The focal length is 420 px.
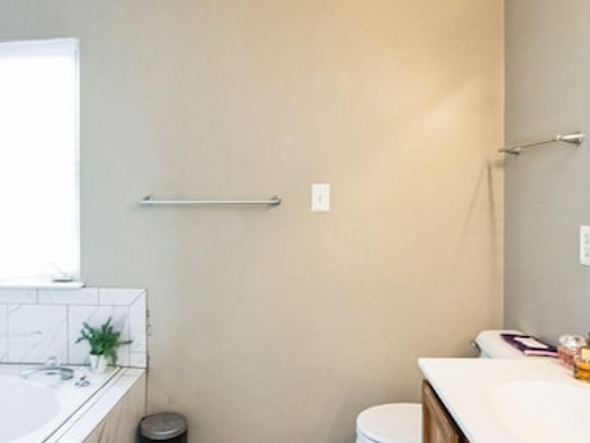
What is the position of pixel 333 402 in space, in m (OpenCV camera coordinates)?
(0.18, 0.87, 2.11)

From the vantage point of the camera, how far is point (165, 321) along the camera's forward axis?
209 cm

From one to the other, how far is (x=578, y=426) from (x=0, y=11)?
2863 mm

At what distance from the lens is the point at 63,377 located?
1.93m

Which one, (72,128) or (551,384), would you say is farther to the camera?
(72,128)

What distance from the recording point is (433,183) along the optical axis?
2.04 meters

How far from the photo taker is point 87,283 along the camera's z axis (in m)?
2.08

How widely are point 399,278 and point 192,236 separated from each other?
1022 millimetres

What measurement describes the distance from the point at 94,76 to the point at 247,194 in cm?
96

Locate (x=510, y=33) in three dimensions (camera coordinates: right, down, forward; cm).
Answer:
(97, -85, 194)

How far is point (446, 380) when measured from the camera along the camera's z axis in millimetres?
1273

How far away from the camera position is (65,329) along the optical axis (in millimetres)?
2082

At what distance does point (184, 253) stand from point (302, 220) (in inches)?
23.7

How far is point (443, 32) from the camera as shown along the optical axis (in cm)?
200

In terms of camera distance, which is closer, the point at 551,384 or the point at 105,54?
the point at 551,384

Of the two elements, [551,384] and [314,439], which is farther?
[314,439]

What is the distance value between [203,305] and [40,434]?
0.82 meters

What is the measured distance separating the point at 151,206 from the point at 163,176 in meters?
0.16

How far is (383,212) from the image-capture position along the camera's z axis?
2.05 m

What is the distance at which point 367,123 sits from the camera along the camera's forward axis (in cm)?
203

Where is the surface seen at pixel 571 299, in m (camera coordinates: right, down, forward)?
(0.95, 0.26, 1.55)
